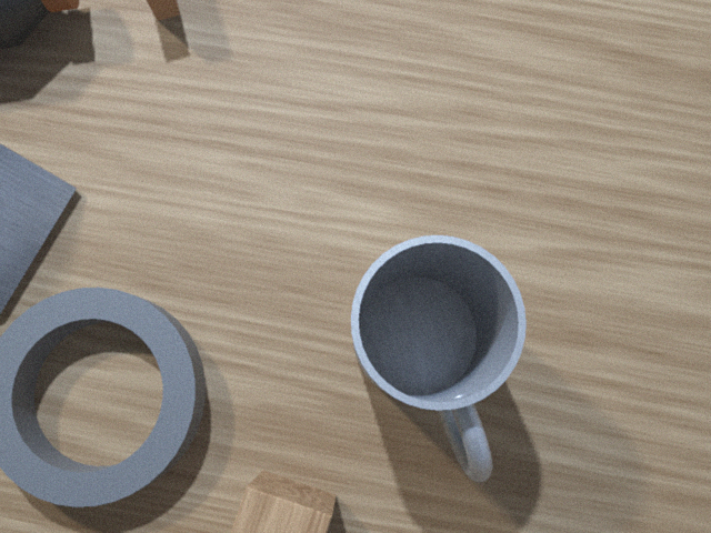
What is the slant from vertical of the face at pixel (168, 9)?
0 degrees.
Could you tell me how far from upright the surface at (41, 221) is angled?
36 degrees.
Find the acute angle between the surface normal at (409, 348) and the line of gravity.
0 degrees.
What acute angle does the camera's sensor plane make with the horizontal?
9 degrees.
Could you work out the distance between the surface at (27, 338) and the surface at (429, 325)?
8 in.
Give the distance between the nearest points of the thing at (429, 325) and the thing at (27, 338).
3 in.
